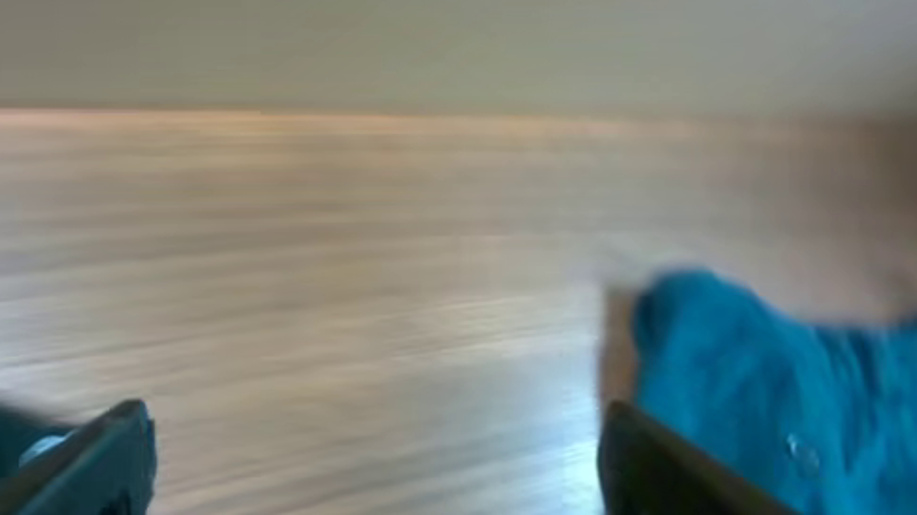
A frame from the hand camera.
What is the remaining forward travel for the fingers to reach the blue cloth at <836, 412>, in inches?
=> approximately 8.6 inches
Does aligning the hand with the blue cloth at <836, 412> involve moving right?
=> yes
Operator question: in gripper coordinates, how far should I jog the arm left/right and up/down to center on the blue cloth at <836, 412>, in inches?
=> 11.3 inches to the right, 8.2 inches down
